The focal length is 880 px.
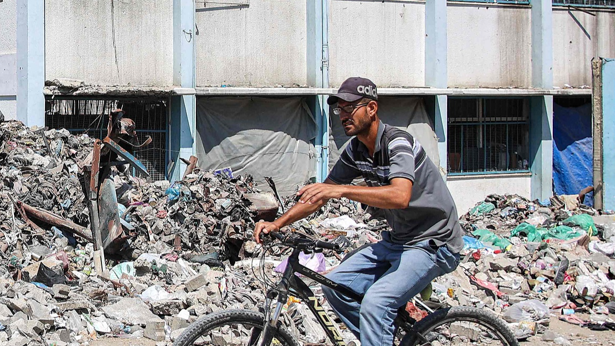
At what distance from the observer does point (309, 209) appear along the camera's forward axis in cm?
444

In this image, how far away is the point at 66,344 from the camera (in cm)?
727

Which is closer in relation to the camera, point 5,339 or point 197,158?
point 5,339

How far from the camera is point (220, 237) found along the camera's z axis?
11513 mm

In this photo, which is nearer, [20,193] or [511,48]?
[20,193]

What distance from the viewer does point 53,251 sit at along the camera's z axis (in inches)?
401

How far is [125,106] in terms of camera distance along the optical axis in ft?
49.8

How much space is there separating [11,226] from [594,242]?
317 inches

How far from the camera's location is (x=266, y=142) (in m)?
16.4

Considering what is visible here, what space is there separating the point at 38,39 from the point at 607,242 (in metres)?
9.21

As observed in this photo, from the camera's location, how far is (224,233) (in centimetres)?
1150

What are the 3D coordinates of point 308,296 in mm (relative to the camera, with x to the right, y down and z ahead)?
(1, 641, 4626)

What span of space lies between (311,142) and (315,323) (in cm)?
904

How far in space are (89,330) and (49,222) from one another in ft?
11.2

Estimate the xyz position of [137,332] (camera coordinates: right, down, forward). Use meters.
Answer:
(-1.54, 1.45, 7.90)

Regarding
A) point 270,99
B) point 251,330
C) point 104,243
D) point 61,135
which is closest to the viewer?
point 251,330

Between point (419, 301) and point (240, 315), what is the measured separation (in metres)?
1.05

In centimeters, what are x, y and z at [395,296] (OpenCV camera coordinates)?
(45, 63, 460)

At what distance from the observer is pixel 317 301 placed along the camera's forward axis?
4.73 metres

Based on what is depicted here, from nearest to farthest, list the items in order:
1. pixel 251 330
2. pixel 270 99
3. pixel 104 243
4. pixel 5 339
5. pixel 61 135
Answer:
pixel 251 330 → pixel 5 339 → pixel 104 243 → pixel 61 135 → pixel 270 99

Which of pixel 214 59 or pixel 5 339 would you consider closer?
pixel 5 339

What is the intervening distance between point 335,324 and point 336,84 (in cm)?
1244

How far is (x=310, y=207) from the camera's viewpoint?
4432 mm
